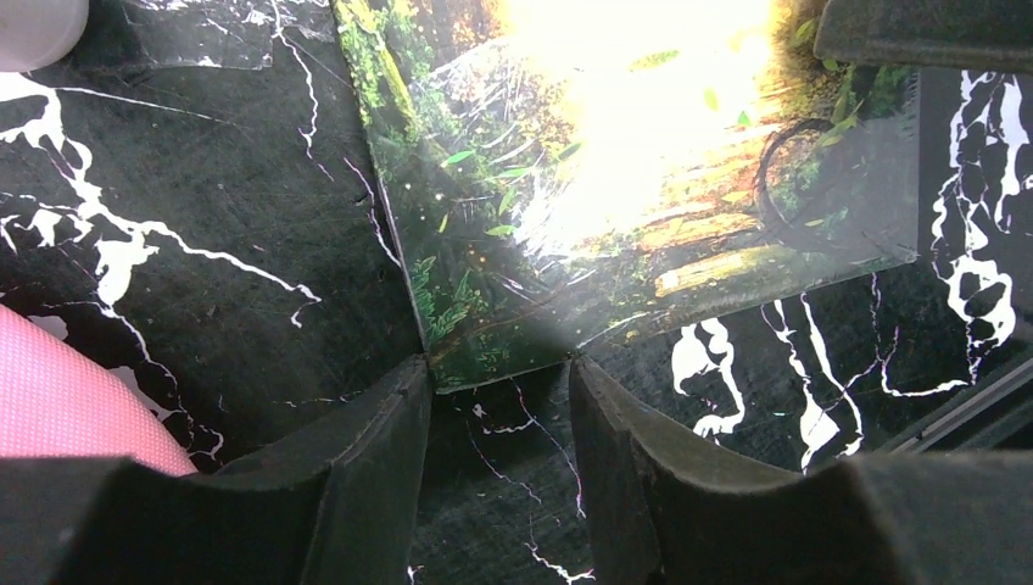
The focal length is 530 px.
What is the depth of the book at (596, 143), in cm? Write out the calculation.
Physical span ≈ 14.5 cm
Opposite edges: (381, 199), (892, 68)
Apparent span = √((892 − 381)² + (199 − 68)²) = 528 px
Distance from the camera = focal length × physical span / apparent span = 530 × 14.5 / 528 = 14.6 cm
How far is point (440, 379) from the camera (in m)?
0.15
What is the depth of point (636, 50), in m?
0.13
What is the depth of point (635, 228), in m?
0.14
